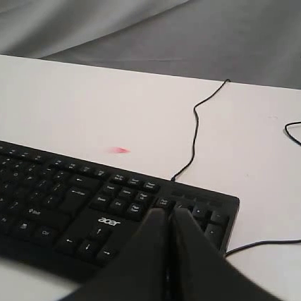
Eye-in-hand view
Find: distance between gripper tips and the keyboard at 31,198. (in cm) 27.7 cm
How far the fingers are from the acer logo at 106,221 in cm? 22.6 cm
